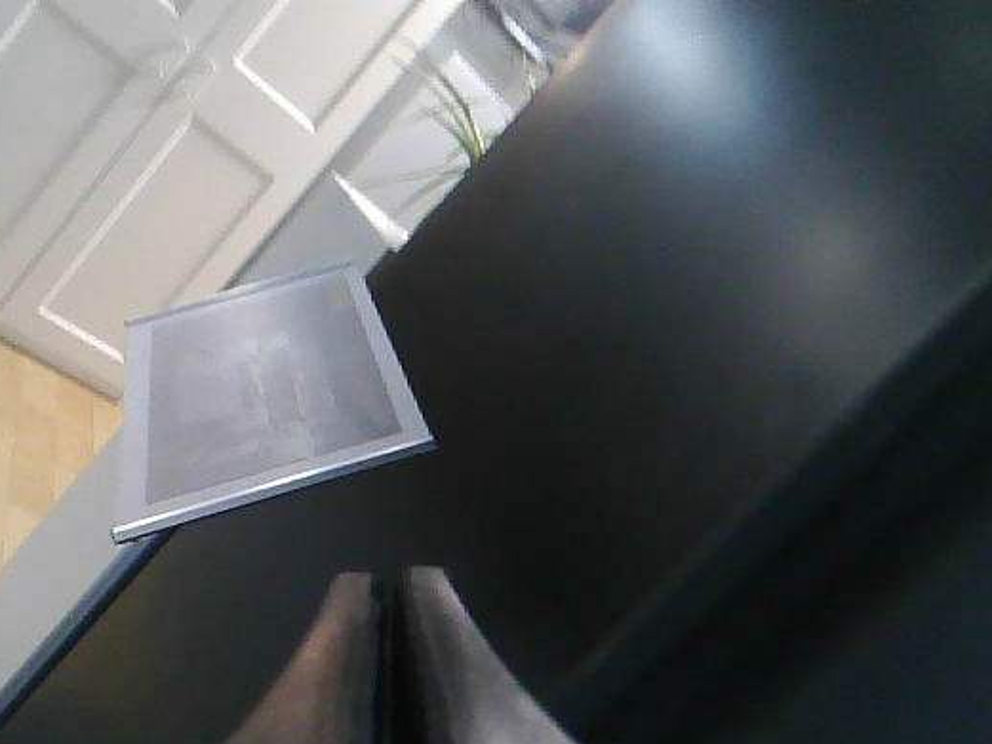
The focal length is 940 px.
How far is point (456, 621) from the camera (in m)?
0.104
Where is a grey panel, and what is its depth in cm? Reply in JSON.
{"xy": [261, 398], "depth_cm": 68.0}
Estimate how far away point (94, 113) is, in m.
2.795
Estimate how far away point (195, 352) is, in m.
0.739
